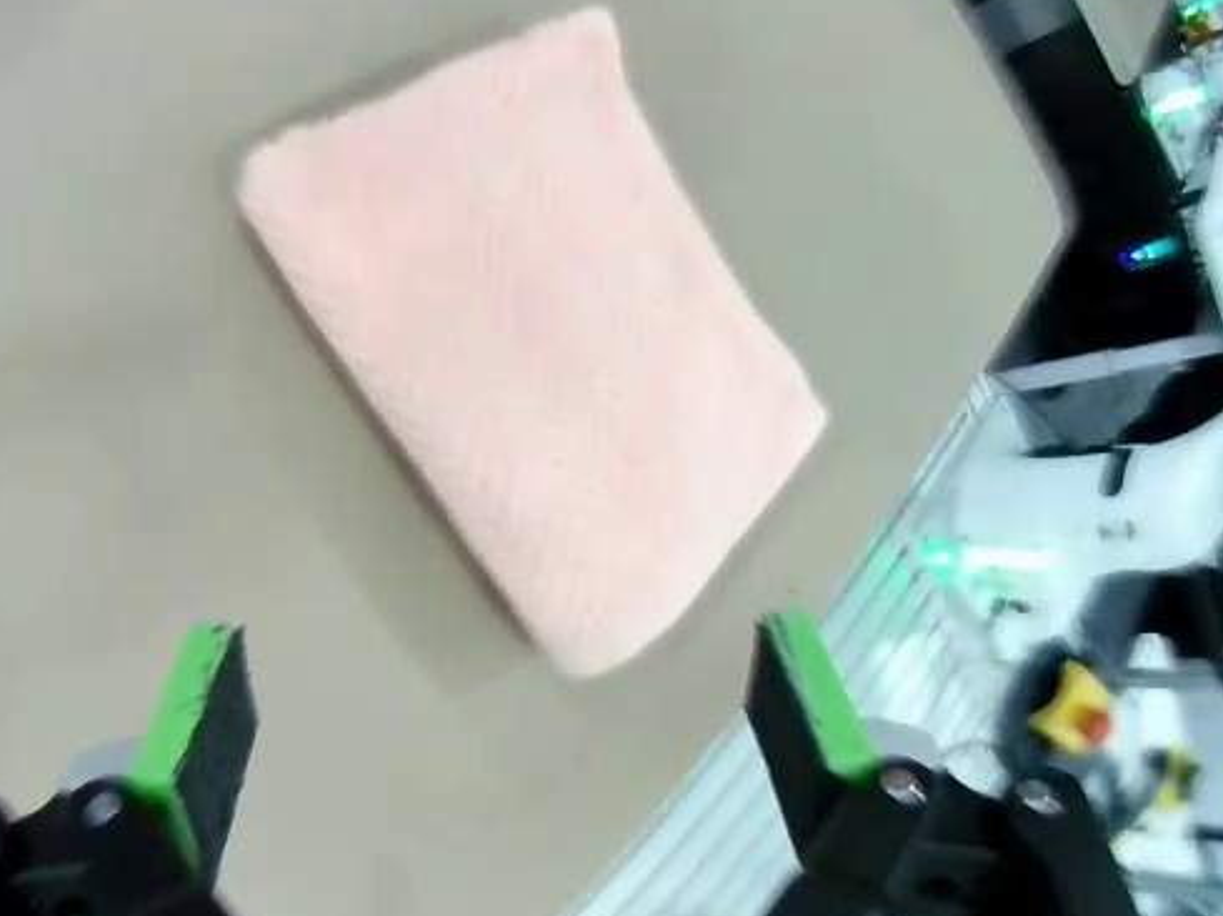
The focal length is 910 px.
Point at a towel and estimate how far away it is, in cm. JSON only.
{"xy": [488, 236], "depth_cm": 37.8}
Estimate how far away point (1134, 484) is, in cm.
64.2
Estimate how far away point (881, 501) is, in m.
0.55
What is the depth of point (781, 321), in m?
0.53
